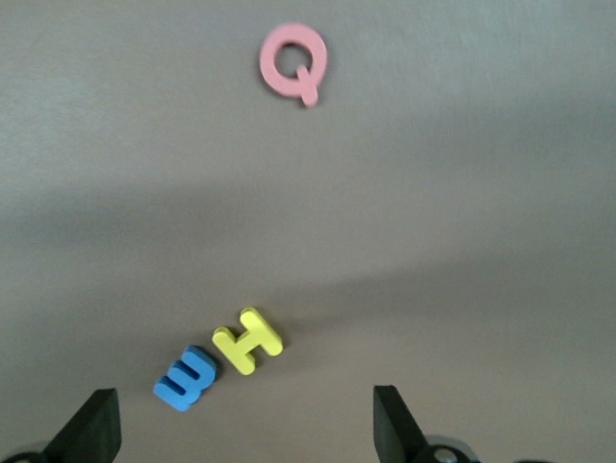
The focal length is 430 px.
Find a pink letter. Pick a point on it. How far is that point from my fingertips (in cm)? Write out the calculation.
Where the fingertips would meet: at (246, 393), depth ≈ 16.4 cm
Pink letter: at (289, 34), depth ≈ 20.4 cm
Forward = object depth − fingertip depth = 20.4 − 16.4 = 4.0 cm
Right of the fingertips ≈ 1.7 cm
Down from the fingertips ≈ -15.6 cm
Distance = √(forward² + right² + down²) = √(4.0² + 1.7² + (-15.6)²) = 16.2 cm
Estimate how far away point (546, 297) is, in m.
0.244
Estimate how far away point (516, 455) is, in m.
0.271
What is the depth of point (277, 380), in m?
0.258
